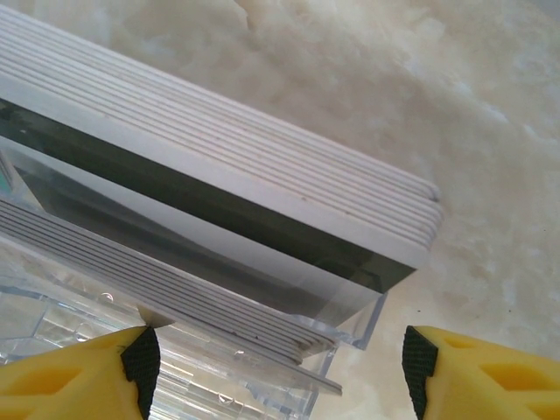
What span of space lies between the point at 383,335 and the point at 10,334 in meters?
0.173

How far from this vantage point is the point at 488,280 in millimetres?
170

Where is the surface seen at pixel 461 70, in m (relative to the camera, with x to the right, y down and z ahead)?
(0.099, -0.079, 0.187)

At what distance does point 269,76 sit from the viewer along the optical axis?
181 mm

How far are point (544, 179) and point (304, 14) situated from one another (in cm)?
15.6

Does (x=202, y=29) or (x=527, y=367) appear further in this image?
(x=202, y=29)

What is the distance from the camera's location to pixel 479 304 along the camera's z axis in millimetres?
168

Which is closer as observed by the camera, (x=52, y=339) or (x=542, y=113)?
(x=52, y=339)

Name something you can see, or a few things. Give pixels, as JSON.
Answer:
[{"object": "clear plastic tray", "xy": [219, 390]}]

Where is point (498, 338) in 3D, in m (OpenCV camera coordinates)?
(0.106, 0.061, 0.166)

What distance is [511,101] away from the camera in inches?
7.30

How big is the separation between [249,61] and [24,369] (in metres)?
0.163

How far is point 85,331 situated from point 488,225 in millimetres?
203

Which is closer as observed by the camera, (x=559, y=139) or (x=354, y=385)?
(x=354, y=385)

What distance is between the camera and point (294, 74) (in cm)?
18.2

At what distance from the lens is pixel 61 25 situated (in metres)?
0.180

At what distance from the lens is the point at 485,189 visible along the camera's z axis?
0.581ft

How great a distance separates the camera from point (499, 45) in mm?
190
